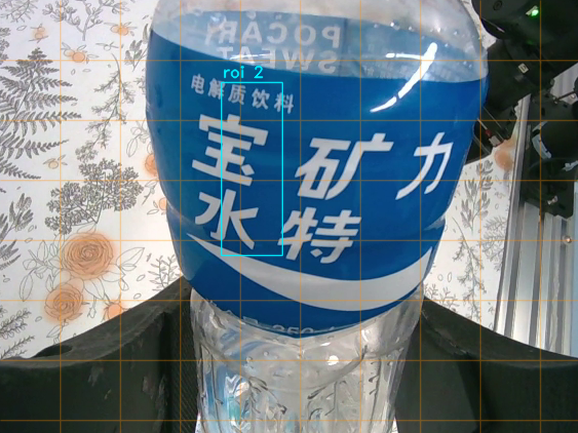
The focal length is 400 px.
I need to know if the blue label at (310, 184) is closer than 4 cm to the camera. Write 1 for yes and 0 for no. 0
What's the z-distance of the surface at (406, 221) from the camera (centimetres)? 6.7 cm
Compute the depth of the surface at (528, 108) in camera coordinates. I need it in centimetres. 55.3 cm
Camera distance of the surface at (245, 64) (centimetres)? 5.4 cm
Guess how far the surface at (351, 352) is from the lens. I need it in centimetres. 9.0 cm
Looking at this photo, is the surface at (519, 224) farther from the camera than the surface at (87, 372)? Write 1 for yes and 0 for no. 1
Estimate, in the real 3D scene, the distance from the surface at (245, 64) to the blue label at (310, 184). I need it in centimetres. 1.9 cm
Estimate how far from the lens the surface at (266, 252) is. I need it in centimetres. 6.6 cm
